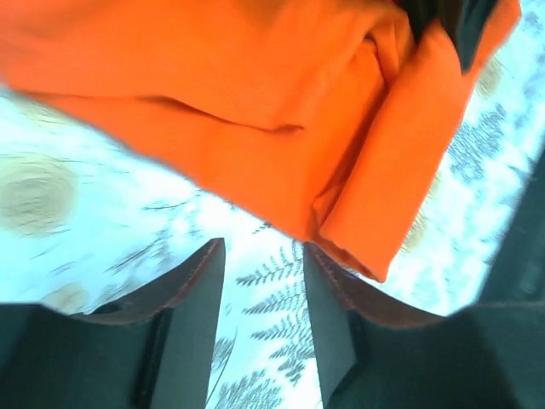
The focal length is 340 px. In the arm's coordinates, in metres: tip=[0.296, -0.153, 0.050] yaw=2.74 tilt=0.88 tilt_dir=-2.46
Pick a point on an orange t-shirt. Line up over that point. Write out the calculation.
Orange t-shirt: pixel (303, 110)
Going straight down, the gripper lands at: (226, 231)
Offset right in the image ≈ 0.043 m
Offset up in the image ≈ 0.067 m
Image right, in the arm's axes = (cos(yaw), sin(yaw)) = (cos(2.74), sin(2.74)) = (-0.920, 0.391)
Image up, in the arm's axes = (-sin(yaw), cos(yaw)) = (-0.391, -0.920)
Move = offset right · image right + offset up · image up = 0.043 · (-0.920, 0.391) + 0.067 · (-0.391, -0.920) = (-0.066, -0.045) m
New position = tip + move = (0.296, -0.153) + (-0.066, -0.045) = (0.230, -0.198) m
Distance to move = √((-0.066)² + (-0.045)²) = 0.080 m
Lined up before moving (within 0.02 m)? 0.080 ≥ 0.02, so no
